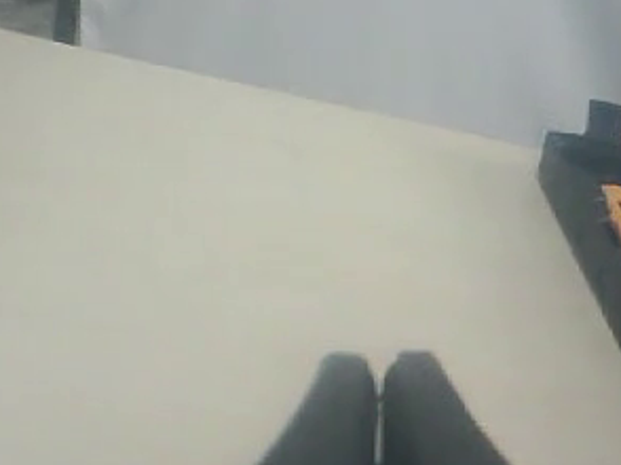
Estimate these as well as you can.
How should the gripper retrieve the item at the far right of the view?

It should approach from above and grasp the item gently, avoiding contact with the rim around it.

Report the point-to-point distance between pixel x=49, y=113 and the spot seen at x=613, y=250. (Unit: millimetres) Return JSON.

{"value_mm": 281}

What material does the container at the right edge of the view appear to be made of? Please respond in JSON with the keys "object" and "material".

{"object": "container at the right edge", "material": "probably plastic"}

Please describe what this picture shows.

The picture shows two dark gripper fingers above a mostly bare, pale surface, with part of a dark container holding something orange at the right and a light grey backdrop behind.

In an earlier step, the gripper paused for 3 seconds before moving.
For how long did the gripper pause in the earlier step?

3 seconds

